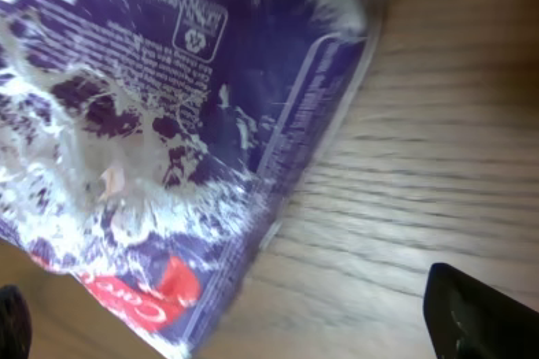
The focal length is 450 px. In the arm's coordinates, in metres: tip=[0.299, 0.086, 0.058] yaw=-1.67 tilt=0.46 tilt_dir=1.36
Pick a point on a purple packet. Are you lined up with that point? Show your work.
Purple packet: at (141, 37)
Going straight down, the gripper lands at: (249, 260)
Gap right in the image ~ -0.023 m
Gap up in the image ~ 0.054 m
Image right, in the arm's axes = (cos(yaw), sin(yaw)) = (cos(-1.67), sin(-1.67)) = (-0.099, -0.995)
Image up, in the arm's axes = (-sin(yaw), cos(yaw)) = (0.995, -0.099)
Move = gap right * image right + gap up * image up = -0.023 * (-0.099, -0.995) + 0.054 * (0.995, -0.099) = (0.056, 0.018) m
New position = tip + move = (0.299, 0.086) + (0.056, 0.018) = (0.355, 0.104) m
Distance to move = sqrt(0.056**2 + 0.018**2) = 0.059 m
Lined up (within 0.02 m)? 0.059 >= 0.02, so no
